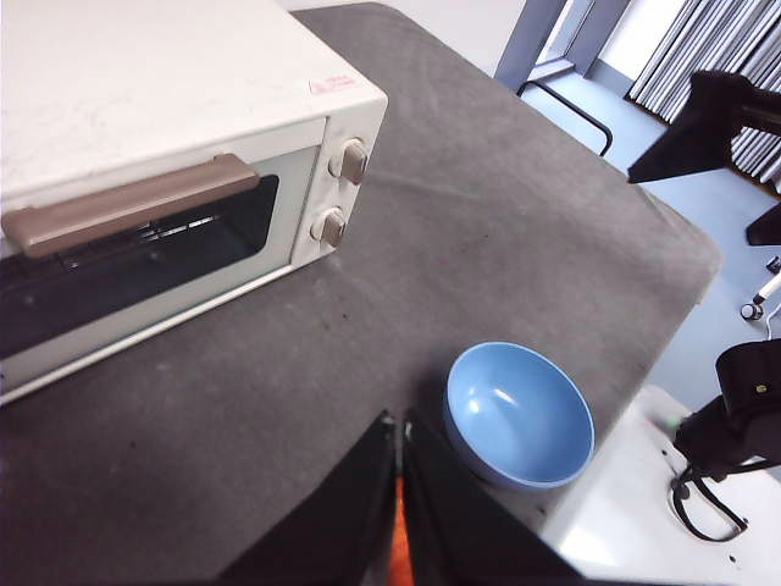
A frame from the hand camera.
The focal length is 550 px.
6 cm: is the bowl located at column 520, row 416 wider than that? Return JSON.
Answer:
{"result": true}
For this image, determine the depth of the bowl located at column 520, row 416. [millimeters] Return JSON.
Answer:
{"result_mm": 523}
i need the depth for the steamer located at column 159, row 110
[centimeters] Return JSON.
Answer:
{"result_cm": 33.5}
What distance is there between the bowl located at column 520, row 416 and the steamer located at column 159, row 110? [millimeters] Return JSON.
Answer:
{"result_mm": 391}
